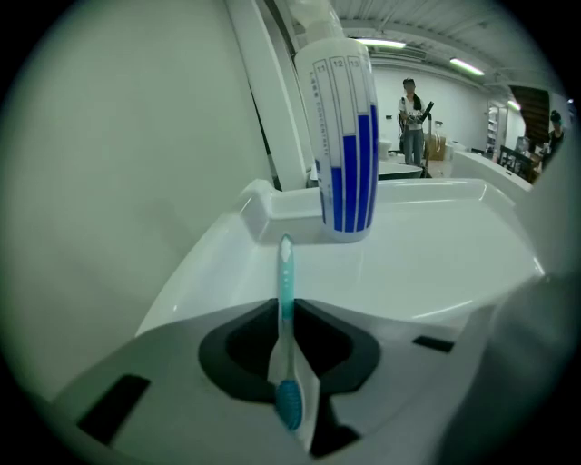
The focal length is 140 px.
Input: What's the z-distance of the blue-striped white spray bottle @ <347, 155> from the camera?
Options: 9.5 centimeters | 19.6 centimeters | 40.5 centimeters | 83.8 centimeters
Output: 9.5 centimeters
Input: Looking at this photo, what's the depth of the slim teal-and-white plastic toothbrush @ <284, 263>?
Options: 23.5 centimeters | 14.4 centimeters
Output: 14.4 centimeters
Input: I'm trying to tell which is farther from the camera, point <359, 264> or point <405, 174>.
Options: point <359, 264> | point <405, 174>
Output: point <405, 174>
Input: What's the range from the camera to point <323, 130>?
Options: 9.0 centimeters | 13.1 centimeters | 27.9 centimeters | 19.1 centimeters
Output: 9.0 centimeters
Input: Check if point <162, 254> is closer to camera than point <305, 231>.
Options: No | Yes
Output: No
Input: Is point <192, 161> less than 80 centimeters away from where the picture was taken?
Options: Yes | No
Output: Yes
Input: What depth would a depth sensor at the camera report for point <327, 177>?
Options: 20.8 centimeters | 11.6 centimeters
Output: 11.6 centimeters
